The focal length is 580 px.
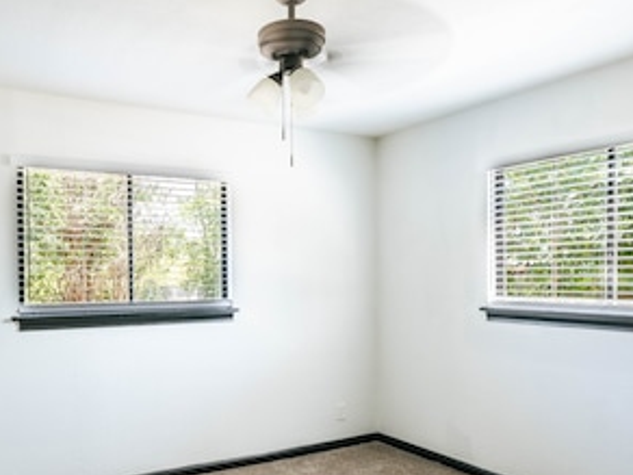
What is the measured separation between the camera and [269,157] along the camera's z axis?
13.9 ft

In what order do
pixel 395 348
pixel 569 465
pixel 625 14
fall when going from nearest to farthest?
pixel 625 14, pixel 569 465, pixel 395 348

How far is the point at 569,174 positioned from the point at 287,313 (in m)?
1.96

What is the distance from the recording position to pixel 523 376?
12.2 ft

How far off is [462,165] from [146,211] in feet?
6.98

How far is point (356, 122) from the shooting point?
4319 mm

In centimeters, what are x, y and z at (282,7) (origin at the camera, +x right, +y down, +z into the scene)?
(-16, -92, 245)

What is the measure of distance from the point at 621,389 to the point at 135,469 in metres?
2.79

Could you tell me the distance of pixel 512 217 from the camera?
390cm

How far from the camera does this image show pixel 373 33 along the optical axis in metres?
2.77

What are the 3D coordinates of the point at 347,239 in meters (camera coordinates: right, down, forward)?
(0.21, 0.03, 4.60)

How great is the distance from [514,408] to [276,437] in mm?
1582

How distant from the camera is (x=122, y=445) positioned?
11.2ft

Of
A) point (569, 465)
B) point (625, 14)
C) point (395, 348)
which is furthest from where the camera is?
point (395, 348)

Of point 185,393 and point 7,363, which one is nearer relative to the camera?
point 7,363

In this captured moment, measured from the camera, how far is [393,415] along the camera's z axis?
15.0 ft

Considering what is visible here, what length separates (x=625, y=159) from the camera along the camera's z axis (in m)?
3.37

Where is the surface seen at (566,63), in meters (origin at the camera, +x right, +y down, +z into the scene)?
(1.25, -0.88, 3.36)

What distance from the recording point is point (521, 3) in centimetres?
258

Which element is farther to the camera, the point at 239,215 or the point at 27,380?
the point at 239,215

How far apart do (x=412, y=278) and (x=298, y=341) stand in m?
0.97

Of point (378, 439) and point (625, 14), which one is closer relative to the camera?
point (625, 14)

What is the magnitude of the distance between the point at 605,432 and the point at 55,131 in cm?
350
